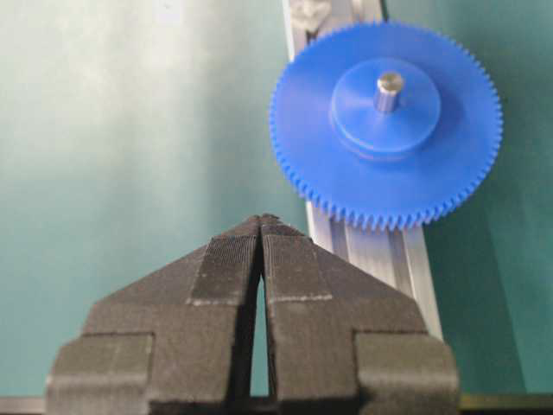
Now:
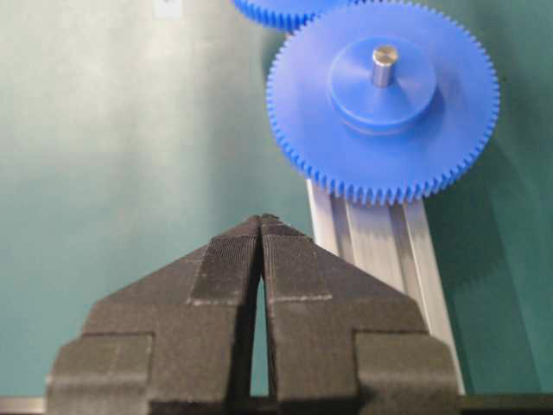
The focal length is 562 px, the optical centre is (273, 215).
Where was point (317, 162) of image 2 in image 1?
[318, 187]
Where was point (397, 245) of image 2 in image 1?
[396, 273]
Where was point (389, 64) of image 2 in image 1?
[394, 92]
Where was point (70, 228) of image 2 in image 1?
[65, 240]
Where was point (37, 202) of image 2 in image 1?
[31, 212]
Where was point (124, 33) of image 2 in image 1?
[124, 38]
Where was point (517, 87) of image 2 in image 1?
[518, 111]
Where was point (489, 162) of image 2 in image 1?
[488, 186]
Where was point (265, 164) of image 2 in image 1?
[264, 181]
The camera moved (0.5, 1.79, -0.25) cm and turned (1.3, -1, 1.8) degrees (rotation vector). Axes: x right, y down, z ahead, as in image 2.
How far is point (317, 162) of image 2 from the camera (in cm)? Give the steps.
Same point in image 1: (318, 187)
Lens distortion: small
Corrected for the turn = (318, 187) rotated by (-1.3, 1, -1.8) degrees = (327, 198)
Shift in y = 198 - 162 = 36 px
Pixels from centre = 198 - 215 = -17 px
Depth = (focal length · move down - pixels from centre · move ahead) / shift = (562 · 1.79 - (-17) · (-0.25)) / 36 = (1005.98 - 4.25) / 36 = 1001.73 / 36 = 27.8 cm
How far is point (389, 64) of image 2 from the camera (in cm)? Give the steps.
Same point in image 1: (394, 92)
Lens distortion: small
Corrected for the turn = (394, 92) rotated by (-1.3, 1, -1.8) degrees = (400, 101)
Shift in y = 101 - 64 = 37 px
Pixels from centre = 101 - 215 = -114 px
Depth = (focal length · move down - pixels from centre · move ahead) / shift = (562 · 1.79 - (-114) · (-0.25)) / 37 = (1005.98 - 28.5) / 37 = 977.48 / 37 = 26.4 cm
